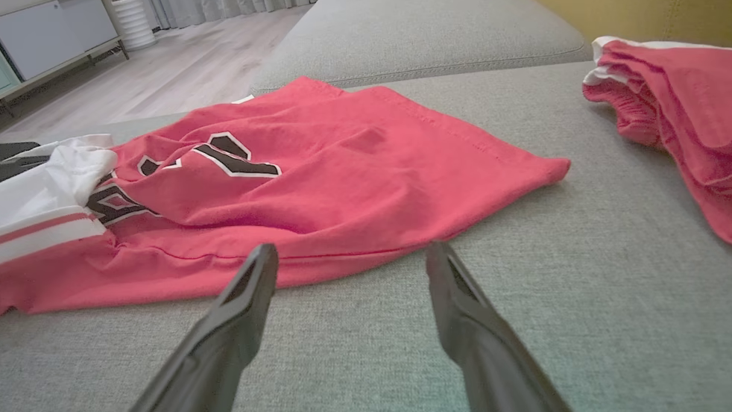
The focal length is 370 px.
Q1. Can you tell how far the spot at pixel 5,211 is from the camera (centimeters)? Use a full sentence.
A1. In camera coordinates, the spot at pixel 5,211 has a depth of 18 cm.

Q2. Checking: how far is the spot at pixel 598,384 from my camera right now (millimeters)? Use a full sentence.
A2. The spot at pixel 598,384 lies at roughly 126 mm from the camera.

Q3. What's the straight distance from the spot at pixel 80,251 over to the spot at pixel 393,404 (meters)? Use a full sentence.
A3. The distance of the spot at pixel 80,251 from the spot at pixel 393,404 is about 0.18 m.

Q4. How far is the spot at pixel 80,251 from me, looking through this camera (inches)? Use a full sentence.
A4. Looking through the camera, the spot at pixel 80,251 is about 7 in away.

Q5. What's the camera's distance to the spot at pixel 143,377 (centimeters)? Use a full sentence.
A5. In this image, the depth of the spot at pixel 143,377 is roughly 15 cm.

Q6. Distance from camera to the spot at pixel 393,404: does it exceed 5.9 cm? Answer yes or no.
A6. yes

